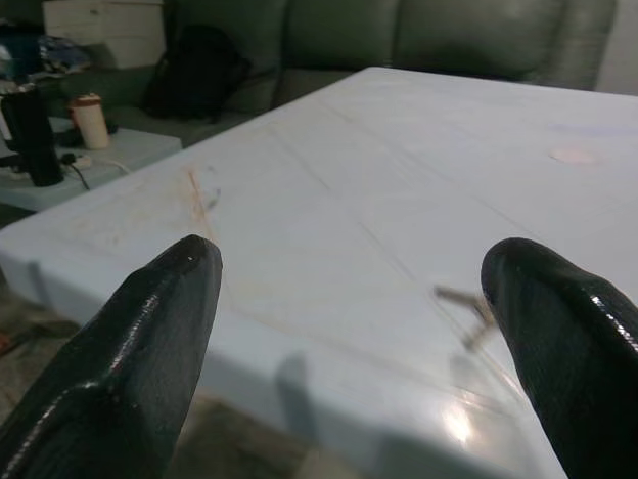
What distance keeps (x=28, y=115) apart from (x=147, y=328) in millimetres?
1156

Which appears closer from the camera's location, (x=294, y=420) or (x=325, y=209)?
(x=294, y=420)

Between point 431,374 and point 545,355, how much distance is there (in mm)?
114

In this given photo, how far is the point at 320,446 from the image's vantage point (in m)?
0.188

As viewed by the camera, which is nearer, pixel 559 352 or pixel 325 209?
pixel 559 352

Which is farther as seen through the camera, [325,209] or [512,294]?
[325,209]

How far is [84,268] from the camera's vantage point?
0.246 metres

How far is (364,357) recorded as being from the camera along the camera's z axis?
0.193 m

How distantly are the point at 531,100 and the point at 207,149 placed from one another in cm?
61.7

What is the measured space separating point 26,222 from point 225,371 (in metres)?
0.203

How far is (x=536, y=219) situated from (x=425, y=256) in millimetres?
107

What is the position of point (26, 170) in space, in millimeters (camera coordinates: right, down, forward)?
(-748, -177, 1058)

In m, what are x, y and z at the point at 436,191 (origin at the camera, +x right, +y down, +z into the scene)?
(0.098, -0.040, 0.349)

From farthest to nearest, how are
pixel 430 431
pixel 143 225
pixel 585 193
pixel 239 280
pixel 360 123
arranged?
pixel 360 123
pixel 585 193
pixel 143 225
pixel 239 280
pixel 430 431

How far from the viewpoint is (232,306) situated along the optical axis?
220 millimetres

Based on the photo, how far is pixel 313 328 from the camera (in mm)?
208

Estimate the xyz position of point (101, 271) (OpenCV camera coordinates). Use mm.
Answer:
(-128, 19, 245)

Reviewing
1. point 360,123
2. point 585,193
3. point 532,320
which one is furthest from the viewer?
point 360,123

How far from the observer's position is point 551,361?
0.250ft

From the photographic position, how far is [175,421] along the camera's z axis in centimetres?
7.5

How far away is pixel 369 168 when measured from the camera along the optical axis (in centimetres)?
39.0

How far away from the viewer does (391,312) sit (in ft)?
0.718

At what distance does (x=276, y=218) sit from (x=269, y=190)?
48 mm
